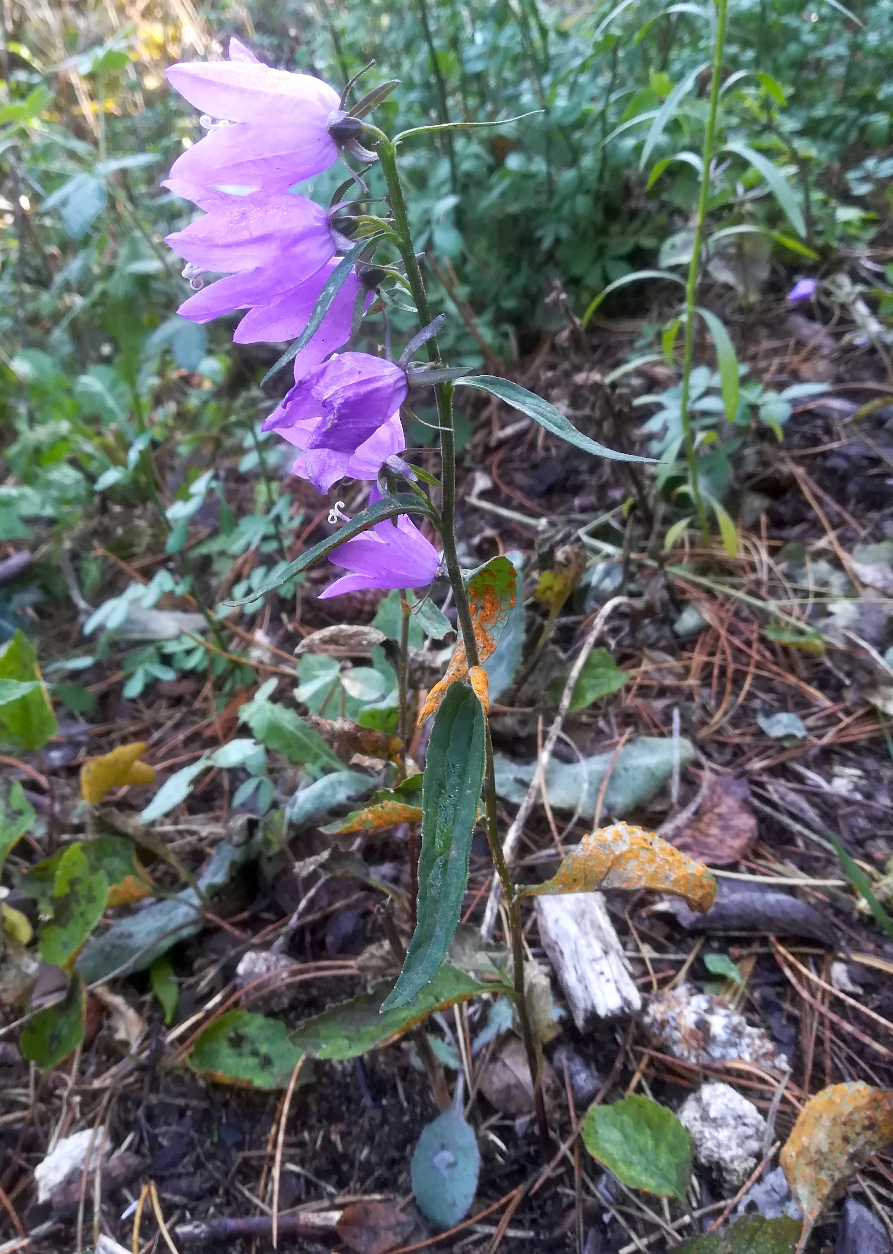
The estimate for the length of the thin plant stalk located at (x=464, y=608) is 0.198 metres.
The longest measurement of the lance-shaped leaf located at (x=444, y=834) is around 0.059 metres.
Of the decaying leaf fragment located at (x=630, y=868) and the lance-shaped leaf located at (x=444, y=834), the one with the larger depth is the decaying leaf fragment.
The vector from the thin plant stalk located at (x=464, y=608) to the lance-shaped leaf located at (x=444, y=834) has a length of 0.047 metres.
